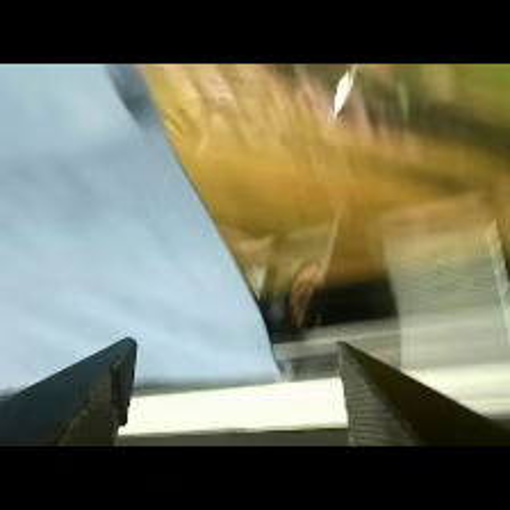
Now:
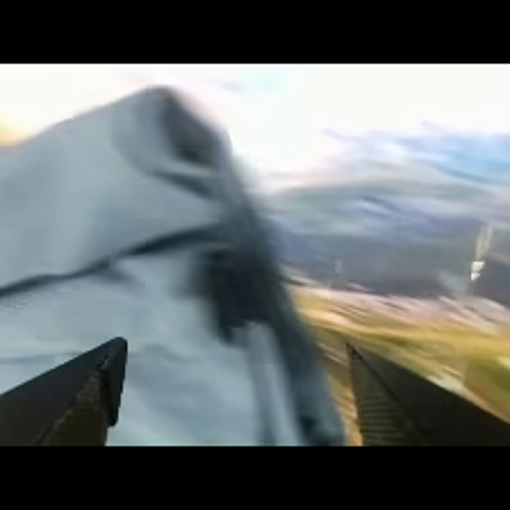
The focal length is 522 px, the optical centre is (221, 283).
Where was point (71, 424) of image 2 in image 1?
on the gripper
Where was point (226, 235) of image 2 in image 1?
out of view
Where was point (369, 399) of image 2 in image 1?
on the gripper
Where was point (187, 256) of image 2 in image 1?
out of view
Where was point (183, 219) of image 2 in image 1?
out of view
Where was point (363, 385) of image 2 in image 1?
on the gripper
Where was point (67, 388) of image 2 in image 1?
on the gripper
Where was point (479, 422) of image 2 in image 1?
on the gripper
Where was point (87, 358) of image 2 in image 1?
on the gripper
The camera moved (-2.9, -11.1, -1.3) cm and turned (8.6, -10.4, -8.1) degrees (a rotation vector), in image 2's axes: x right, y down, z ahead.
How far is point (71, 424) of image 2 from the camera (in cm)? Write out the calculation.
Match in image 1: it moves with the camera, so can't triangulate
Depth by eye ~ 14.8 cm
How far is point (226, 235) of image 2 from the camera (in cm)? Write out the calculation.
Match in image 1: out of view, so can't triangulate
Depth by eye ~ 21.3 cm
